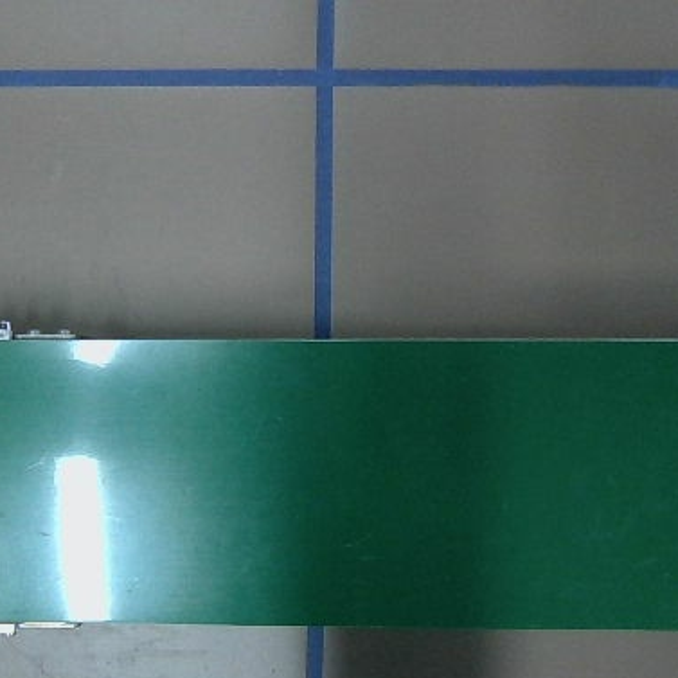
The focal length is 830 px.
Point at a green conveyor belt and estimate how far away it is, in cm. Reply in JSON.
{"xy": [347, 479], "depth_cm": 43.1}
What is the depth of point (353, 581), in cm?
43.3
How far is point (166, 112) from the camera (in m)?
0.494
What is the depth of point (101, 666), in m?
0.513
